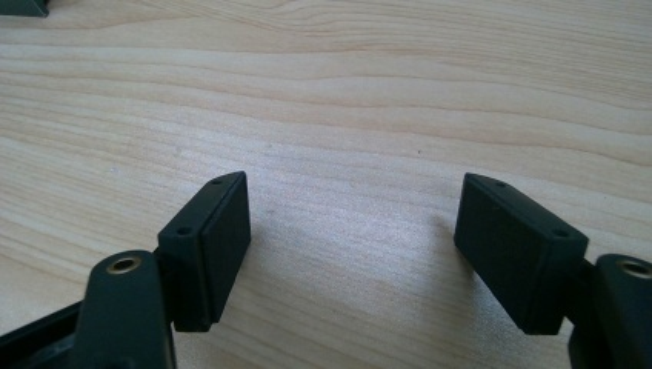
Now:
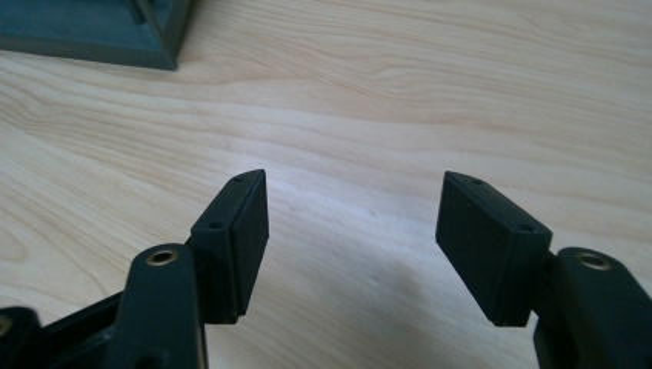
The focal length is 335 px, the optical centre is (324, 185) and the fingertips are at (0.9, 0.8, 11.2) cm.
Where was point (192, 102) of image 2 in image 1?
[65, 48]
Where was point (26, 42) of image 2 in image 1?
out of view
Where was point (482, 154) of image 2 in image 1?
[391, 77]
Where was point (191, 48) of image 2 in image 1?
out of view
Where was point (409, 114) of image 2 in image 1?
[313, 44]
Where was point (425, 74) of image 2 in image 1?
[330, 5]
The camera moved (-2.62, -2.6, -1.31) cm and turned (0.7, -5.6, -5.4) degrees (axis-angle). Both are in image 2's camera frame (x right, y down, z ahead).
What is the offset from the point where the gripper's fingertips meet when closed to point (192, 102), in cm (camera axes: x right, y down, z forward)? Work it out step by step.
In image 1: (65, 48)
Lens distortion: small
Corrected for the turn = (65, 48) rotated by (-0.7, 5.6, 5.4) degrees = (127, 41)
Parallax in x = 127 - 192 = -65 px
Pixels from centre = 127 - 324 = -197 px
Depth = (focal length × move right - pixels from centre × move ahead) / parallax = (335 × (-2.62) - (-197) × (-1.31)) / (-65) = (-877.7 - 258.07) / (-65) = -1135.77 / (-65) = 17.5 cm
Right of the camera = (x - centre x) × depth / focal length = (192 - 324) × 17.5 / 335 = -6.9 cm
Down from the camera = (y - centre y) × depth / focal length = (102 - 185) × 17.5 / 335 = -4.3 cm
From the fingertips = (right, down, depth) - fingertips = (-6.9, -4.3, 17.5) - (0.9, 0.8, 11.2) = (-7.8, -5.1, 6.3) cm
Would the fingertips close on that exact spot? no
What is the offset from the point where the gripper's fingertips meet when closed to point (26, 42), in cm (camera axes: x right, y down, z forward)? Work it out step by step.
In image 1: out of view, so can't triangulate
Depth by eye ≈ 18.7 cm
Right of the camera ≈ -16.8 cm
Down from the camera ≈ -8.1 cm
From the fingertips = (right, down, depth) - fingertips = (-16.8, -8.1, 18.7) - (0.9, 0.8, 11.2) = (-17.7, -8.9, 7.5) cm
Would the fingertips close on that exact spot? no
